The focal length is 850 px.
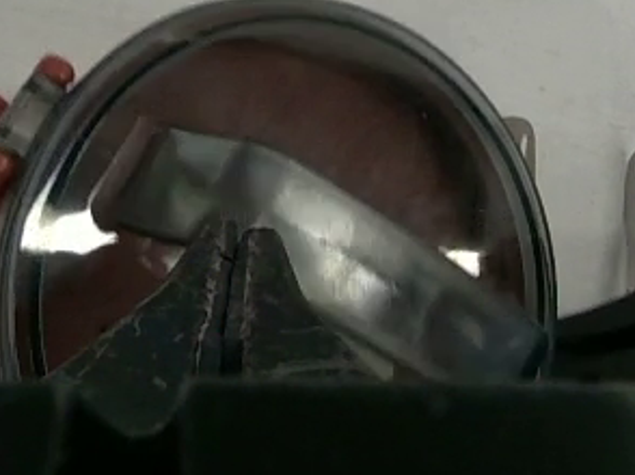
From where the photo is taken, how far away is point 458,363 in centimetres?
20.4

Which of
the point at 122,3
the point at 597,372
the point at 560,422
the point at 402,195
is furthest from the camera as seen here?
the point at 122,3

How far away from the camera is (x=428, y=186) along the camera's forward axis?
0.755 ft

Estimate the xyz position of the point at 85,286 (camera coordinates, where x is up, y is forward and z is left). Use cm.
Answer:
(-1.1, 18.6, 5.1)

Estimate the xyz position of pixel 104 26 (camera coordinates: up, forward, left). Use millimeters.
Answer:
(84, 327, 84)

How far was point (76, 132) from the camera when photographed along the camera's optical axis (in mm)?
180

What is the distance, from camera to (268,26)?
20.5 centimetres

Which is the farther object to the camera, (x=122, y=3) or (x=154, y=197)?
(x=122, y=3)

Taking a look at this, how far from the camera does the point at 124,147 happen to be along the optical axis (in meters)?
0.188

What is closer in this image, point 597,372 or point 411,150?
point 411,150

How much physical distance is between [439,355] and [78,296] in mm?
83

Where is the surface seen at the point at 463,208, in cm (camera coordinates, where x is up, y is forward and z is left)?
(0.8, 23.3, -3.9)

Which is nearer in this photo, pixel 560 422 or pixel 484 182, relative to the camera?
pixel 560 422

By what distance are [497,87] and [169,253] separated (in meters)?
0.269

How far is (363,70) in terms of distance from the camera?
0.724ft

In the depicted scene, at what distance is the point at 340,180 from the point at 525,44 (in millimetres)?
248

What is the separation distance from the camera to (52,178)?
0.178m

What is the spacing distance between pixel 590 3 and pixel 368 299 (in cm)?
32.2

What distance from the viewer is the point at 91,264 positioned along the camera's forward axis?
0.610 ft

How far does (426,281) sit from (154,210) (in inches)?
2.54

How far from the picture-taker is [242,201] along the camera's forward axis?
0.606 feet

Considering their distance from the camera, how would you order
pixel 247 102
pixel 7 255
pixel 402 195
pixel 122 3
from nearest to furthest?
pixel 7 255, pixel 247 102, pixel 402 195, pixel 122 3

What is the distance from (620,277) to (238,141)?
0.320 metres
